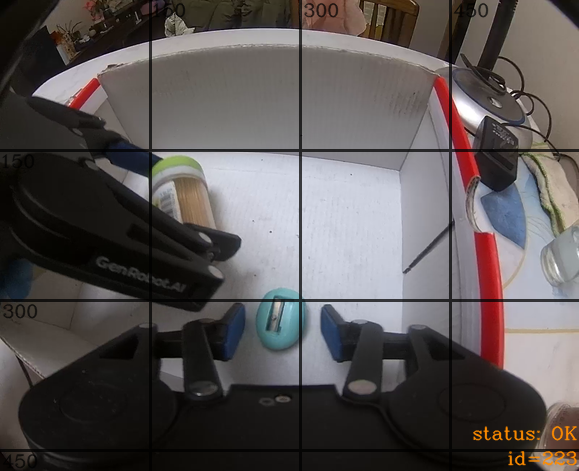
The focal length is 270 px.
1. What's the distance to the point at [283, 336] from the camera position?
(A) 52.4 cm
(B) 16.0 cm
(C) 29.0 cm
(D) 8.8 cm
B
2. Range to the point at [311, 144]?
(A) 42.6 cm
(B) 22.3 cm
B
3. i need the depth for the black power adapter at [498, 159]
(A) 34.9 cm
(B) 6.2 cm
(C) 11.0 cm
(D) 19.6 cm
D
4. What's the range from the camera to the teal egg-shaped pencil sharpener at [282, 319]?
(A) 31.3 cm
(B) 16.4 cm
B
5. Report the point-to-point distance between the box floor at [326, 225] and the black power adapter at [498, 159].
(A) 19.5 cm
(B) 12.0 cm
A
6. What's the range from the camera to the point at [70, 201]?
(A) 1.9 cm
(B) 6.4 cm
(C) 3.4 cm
B
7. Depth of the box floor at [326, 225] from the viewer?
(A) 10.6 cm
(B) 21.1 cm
B
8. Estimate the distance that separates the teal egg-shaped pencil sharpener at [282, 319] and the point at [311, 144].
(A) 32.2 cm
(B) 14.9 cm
B
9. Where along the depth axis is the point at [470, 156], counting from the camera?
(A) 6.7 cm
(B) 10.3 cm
B
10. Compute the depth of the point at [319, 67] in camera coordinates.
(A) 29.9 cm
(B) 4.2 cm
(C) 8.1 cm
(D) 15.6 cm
D
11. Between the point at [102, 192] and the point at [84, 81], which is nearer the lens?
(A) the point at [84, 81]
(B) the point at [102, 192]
B
